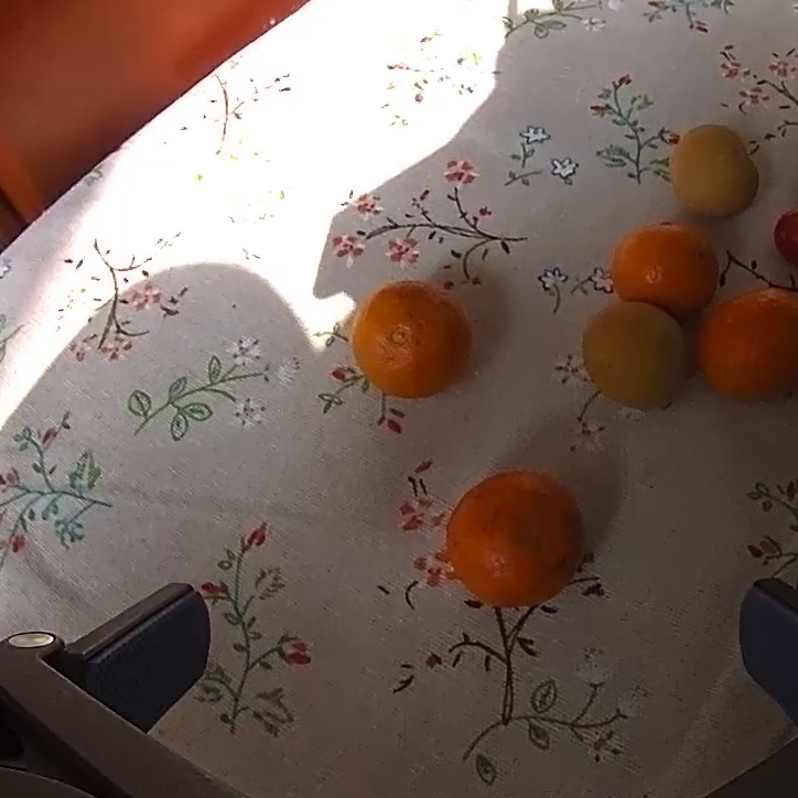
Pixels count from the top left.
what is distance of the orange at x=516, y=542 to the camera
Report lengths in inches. 7.1 in
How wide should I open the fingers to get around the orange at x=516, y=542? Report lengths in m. 0.032 m
